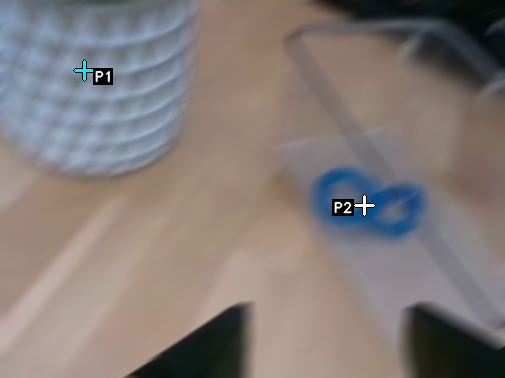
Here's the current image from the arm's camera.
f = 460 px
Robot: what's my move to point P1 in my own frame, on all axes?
0.113 m to the left, 0.060 m up, 0.169 m forward
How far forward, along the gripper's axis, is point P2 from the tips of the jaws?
0.251 m
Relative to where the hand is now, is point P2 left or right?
Right
